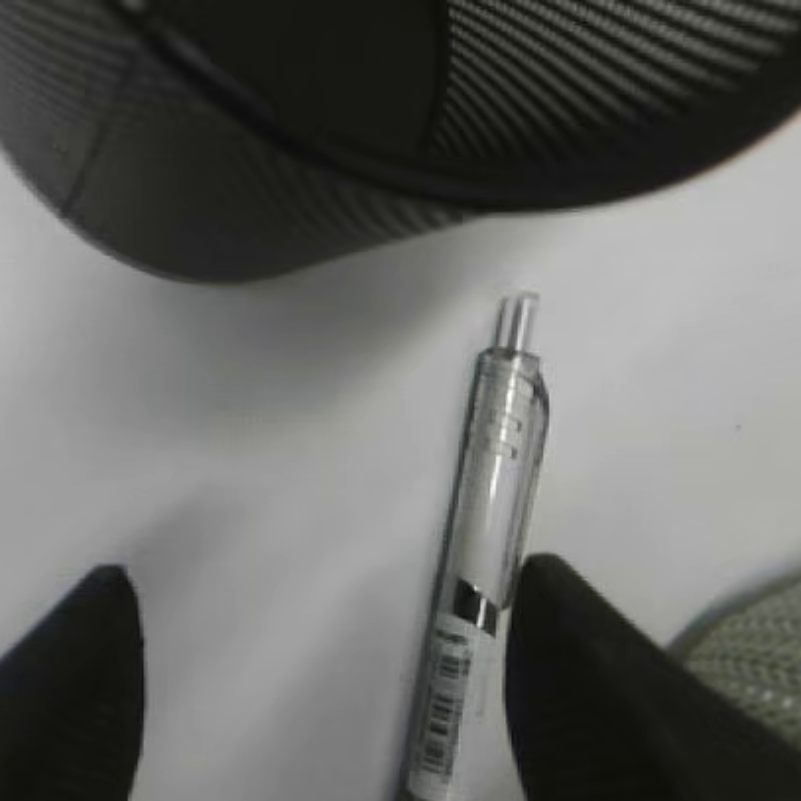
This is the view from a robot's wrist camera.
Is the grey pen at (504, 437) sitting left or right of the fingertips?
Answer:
Right.
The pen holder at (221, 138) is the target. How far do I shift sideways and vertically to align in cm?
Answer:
Left by 0.8 cm, then up by 6.4 cm.
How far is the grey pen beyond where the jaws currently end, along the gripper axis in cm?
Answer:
5.7 cm.
